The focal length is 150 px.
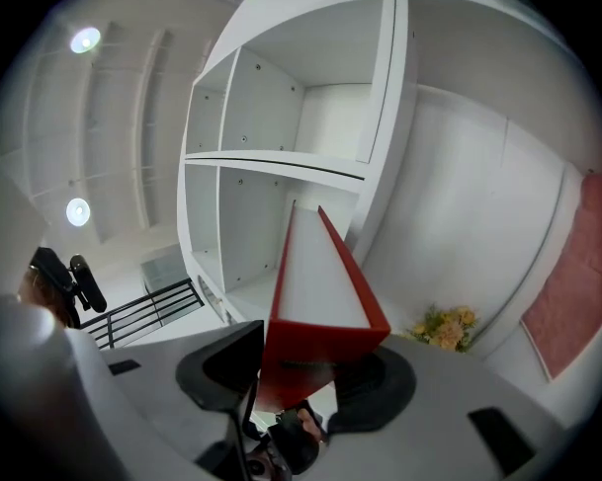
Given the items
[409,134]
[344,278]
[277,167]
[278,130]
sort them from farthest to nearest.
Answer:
[278,130] > [409,134] > [277,167] > [344,278]

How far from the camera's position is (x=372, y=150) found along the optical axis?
0.126m

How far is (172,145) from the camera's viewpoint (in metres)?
2.205

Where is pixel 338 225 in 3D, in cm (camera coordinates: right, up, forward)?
(10.8, 4.3, 42.1)

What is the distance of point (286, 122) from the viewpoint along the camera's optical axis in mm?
369

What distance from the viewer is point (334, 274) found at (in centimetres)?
9.2

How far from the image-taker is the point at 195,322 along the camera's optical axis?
1.570m

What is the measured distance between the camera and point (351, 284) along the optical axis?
85mm

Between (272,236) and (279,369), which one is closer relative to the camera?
(279,369)

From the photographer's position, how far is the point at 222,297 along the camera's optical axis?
0.446m

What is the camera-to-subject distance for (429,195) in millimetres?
270

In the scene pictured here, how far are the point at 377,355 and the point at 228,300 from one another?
482 mm

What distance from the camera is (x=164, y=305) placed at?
1.829 meters

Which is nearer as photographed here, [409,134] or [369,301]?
[369,301]

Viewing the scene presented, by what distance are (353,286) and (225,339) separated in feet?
0.255

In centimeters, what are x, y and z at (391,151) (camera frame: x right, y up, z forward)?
(9.7, 9.5, 13.3)

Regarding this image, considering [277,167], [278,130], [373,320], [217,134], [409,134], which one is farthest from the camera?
[217,134]

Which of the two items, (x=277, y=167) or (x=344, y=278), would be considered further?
(x=277, y=167)

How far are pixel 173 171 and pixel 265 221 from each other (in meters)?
3.480

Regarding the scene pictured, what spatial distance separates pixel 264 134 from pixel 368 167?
1.075 ft

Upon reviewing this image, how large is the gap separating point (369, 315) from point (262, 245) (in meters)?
0.484

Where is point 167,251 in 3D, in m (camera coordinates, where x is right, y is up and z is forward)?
(-2.869, -0.209, 2.574)

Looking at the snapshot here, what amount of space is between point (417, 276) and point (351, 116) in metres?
0.444
